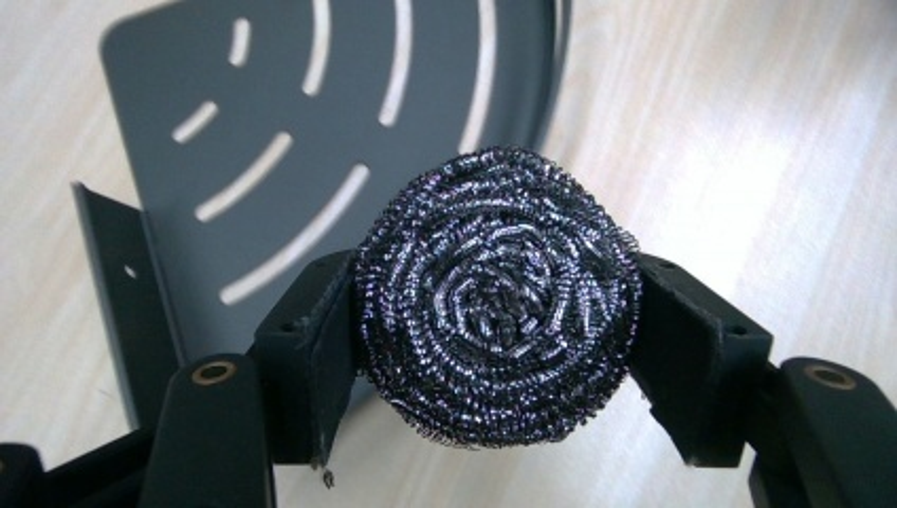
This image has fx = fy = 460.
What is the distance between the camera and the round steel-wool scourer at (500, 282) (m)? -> 0.069 m
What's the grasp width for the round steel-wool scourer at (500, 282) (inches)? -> 1.8 in
